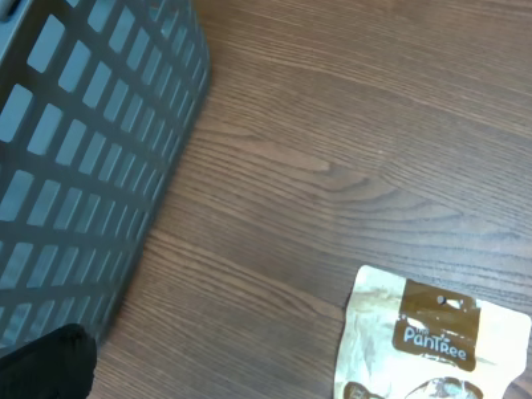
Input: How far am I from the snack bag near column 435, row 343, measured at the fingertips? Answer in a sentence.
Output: The Euclidean distance from the gripper fingertips to the snack bag near column 435, row 343 is 11.8in.
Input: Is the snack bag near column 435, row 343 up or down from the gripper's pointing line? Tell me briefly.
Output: Shift down.
